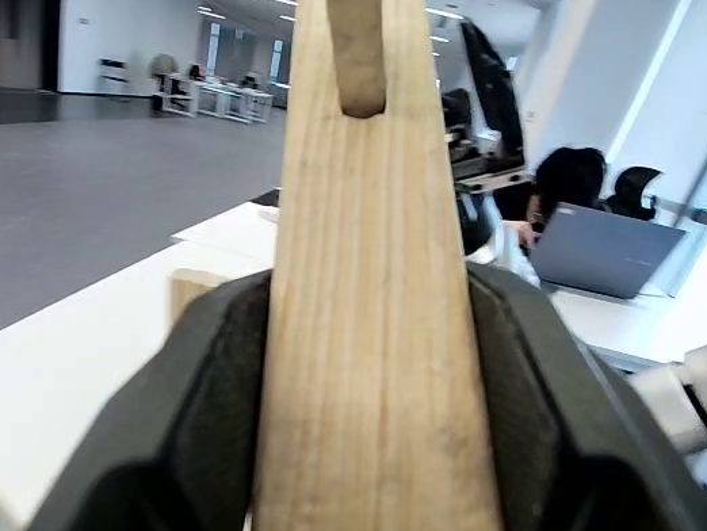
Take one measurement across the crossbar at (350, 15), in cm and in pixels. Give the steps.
Actual size ≈ 1.1 cm
Edges: (328, 16), (381, 14)
Size in the image = √((381 - 328)² + (16 - 14)²) = 53 px
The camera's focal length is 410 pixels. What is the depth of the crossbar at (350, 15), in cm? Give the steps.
Depth = focal length · actual size / size in the image = 410 · 1.1 / 53 = 8.5 cm
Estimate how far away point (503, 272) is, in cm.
8.1
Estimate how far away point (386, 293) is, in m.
0.083
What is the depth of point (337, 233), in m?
0.089
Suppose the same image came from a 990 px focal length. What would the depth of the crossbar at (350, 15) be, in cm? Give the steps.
Depth = focal length · actual size / size in the image = 990 · 1.1 / 53 = 20.5 cm
